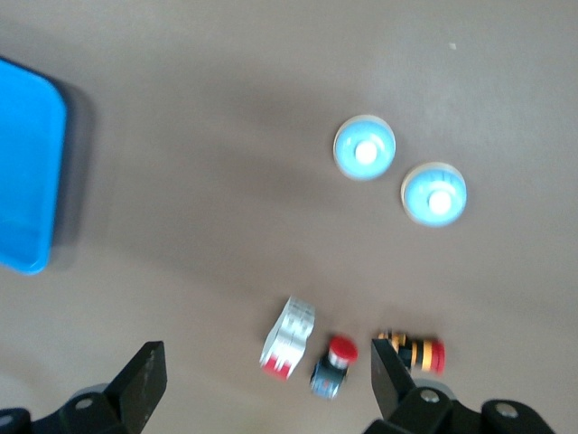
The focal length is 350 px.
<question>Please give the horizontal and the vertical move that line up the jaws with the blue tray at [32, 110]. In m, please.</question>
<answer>left: 0.301 / up: 0.160</answer>
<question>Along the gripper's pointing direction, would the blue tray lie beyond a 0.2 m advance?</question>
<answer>Yes.</answer>
